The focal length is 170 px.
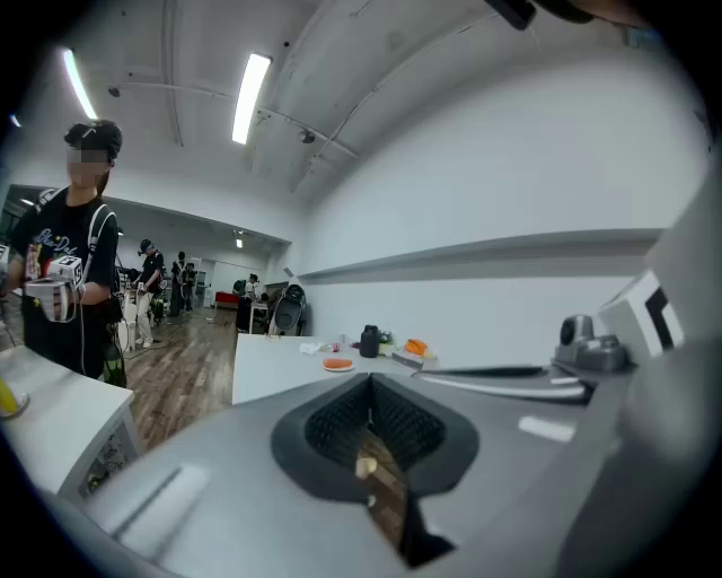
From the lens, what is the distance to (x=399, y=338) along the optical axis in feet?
3.796

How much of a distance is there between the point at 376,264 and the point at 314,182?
85.27 inches

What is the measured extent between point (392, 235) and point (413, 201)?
0.919 feet

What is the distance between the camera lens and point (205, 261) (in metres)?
4.085

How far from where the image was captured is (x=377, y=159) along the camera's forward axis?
1510 millimetres

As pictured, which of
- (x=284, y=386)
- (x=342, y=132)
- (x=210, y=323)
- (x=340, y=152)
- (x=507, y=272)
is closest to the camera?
(x=284, y=386)

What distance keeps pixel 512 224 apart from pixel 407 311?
79.9 centimetres

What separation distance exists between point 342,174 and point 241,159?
1.867 meters

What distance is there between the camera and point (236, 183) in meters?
2.181

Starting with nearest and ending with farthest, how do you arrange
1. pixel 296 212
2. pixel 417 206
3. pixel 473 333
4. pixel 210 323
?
1. pixel 473 333
2. pixel 417 206
3. pixel 296 212
4. pixel 210 323

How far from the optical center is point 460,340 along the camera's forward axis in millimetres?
834

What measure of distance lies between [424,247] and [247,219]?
110.62 inches

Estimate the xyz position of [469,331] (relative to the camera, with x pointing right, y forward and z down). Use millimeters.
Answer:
(568, 803, 224)

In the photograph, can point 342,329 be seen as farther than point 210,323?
No

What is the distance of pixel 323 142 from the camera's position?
1.751 m

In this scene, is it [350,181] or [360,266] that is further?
[350,181]

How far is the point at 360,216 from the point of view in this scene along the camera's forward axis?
1551 millimetres

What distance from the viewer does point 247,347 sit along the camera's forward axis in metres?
0.853

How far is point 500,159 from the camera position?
62.1 centimetres

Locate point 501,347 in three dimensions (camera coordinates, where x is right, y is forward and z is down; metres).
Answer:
(0.668, 0.664, 0.280)

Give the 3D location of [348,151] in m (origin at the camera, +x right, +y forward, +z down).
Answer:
(-0.181, 1.758, -1.692)

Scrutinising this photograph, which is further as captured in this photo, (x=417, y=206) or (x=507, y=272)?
(x=417, y=206)

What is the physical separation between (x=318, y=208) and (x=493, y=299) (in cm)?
267.8
